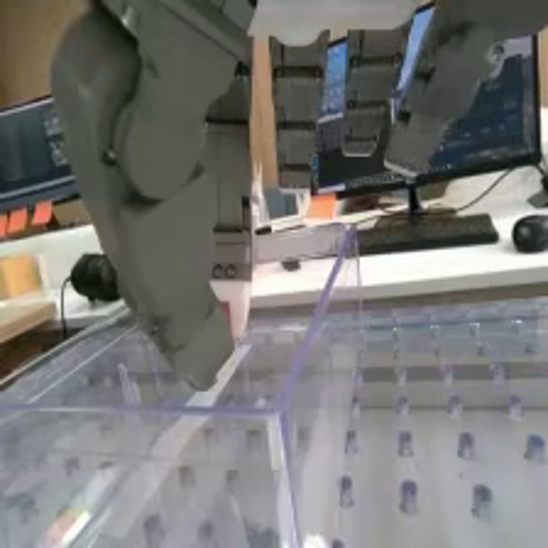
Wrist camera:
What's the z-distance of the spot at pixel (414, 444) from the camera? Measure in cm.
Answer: Somewhere near 14.3 centimetres.
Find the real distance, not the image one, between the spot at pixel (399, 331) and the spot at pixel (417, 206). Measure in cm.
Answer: Around 77.5 centimetres.
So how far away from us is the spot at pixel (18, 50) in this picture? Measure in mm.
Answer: Approximately 3240 millimetres.
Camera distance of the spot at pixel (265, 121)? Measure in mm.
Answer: It's about 2779 millimetres away.
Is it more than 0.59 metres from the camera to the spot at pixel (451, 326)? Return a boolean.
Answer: False
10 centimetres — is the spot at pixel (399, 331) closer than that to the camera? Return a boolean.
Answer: False
